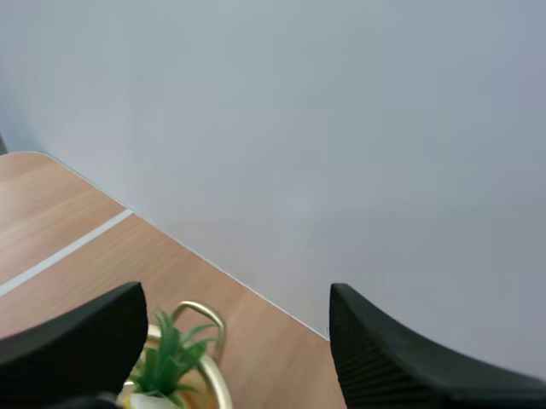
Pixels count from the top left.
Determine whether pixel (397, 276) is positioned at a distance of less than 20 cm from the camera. no
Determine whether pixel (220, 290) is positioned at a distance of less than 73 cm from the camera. yes
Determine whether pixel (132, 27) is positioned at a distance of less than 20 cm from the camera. no
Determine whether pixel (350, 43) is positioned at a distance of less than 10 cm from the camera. no
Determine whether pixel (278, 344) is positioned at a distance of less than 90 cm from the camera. yes
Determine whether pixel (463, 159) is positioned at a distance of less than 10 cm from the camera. no
